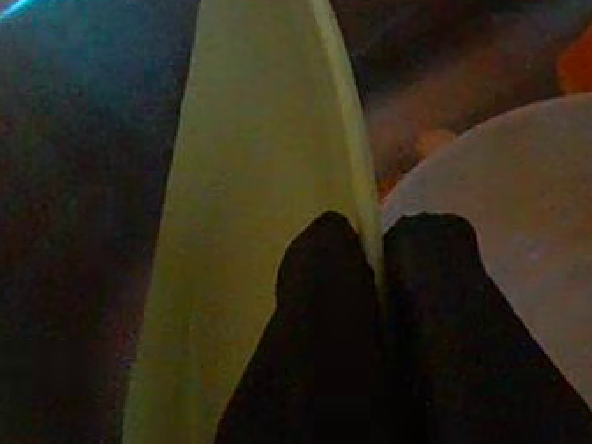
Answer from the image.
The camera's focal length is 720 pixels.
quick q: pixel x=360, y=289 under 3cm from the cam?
No
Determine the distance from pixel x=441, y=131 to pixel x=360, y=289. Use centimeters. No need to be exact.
30cm
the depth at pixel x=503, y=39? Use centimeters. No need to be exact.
37cm
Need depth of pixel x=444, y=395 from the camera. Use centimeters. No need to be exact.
6cm
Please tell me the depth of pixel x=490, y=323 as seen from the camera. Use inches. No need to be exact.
3in
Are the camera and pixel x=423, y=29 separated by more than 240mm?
Yes
